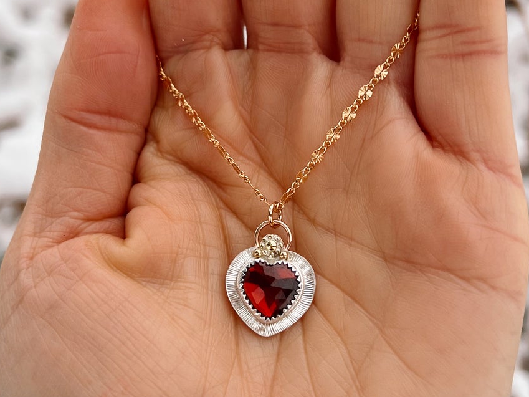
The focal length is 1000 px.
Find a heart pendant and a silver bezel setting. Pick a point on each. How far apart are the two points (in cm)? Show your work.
Heart pendant: at (270, 285), depth ≈ 20.4 cm
Silver bezel setting: at (288, 312), depth ≈ 20.4 cm
Offset in the image plane ≈ 0.7 cm
Depth offset = 20.4 − 20.4 = 0.0 cm
Distance = √(offset in the image plane² + depth offset²) = √(0.7² + 0.0²) = 0.7 cm
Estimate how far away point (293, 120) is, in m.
0.21
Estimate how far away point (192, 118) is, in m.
0.22
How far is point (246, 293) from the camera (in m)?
0.20
